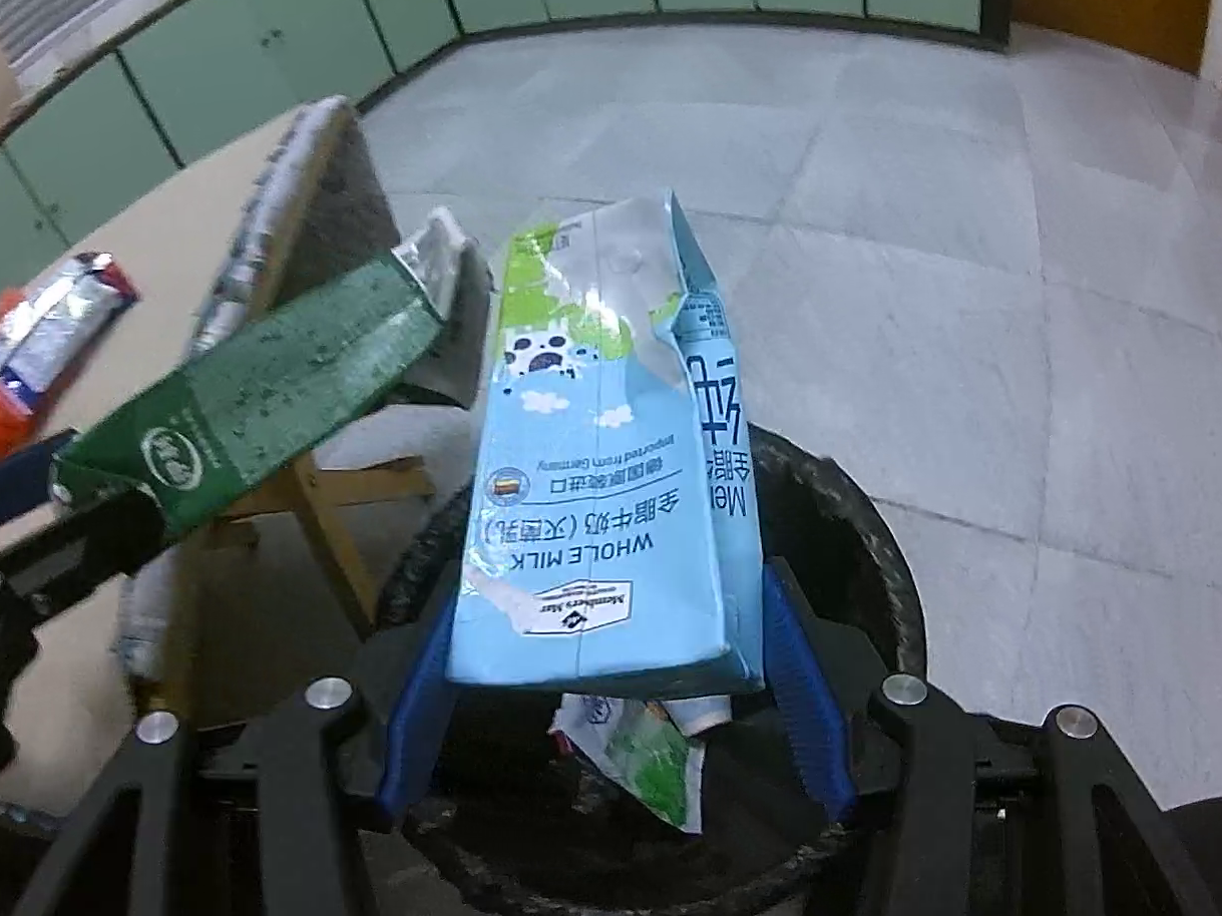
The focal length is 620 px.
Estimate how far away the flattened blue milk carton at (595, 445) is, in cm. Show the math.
Actual span ≈ 5.3 cm
Edges: (480, 445), (748, 445)
Span in pixels = 748 - 480 = 268 px
Depth = focal length · actual span / span in pixels = 620 · 5.3 / 268 = 12.3 cm
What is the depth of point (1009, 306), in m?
0.815
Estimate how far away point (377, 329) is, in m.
0.150
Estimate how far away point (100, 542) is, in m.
0.095
